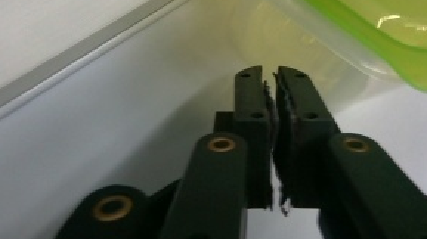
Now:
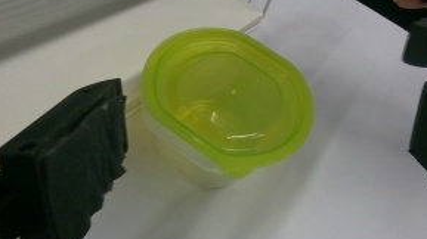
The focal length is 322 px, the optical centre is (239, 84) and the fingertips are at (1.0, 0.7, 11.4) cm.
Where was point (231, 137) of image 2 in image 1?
[385, 21]
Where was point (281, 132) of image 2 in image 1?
out of view
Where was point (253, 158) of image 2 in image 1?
out of view
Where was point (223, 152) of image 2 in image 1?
[397, 43]
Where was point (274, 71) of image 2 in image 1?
out of view
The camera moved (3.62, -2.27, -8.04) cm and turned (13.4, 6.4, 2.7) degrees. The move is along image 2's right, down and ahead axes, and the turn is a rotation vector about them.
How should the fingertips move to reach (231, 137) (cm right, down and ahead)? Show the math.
In image 1: (385, 21)
Lens distortion: small
Corrected for the turn = (385, 21) rotated by (-13.4, -6.4, -2.7) degrees = (340, 93)
Disparity in x = 340 - 231 = 109 px
Pixels from centre = 340 - 239 = 101 px
Depth = (focal length * move right - pixels from centre * move ahead) / disparity = (322 * 3.62 - 101 * (-8.04)) / 109 = (1165.64 - (-812.04)) / 109 = 1977.68 / 109 = 18.1 cm
Right of the camera = (x - centre x) * depth / focal length = (231 - 239) * 18.1 / 322 = -0.4 cm
Down from the camera = (y - centre y) * depth / focal length = (137 - 84) * 18.1 / 322 = 3.0 cm
Offset = (right, down, depth) - fingertips = (-0.4, 3.0, 18.1) - (1.0, 0.7, 11.4) = (-1.4, 2.3, 6.7) cm
Between the fingers? no
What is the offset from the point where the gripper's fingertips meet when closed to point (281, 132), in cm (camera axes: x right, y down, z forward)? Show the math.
In image 1: out of view, so can't triangulate
Depth: about 18.8 cm
Right of the camera = (x - centre x) * depth / focal length = (281 - 239) * 18.8 / 322 = 2.5 cm
Down from the camera = (y - centre y) * depth / focal length = (132 - 84) * 18.8 / 322 = 2.8 cm
Offset = (right, down, depth) - fingertips = (2.5, 2.8, 18.8) - (1.0, 0.7, 11.4) = (1.5, 2.1, 7.4) cm
Between the fingers? no
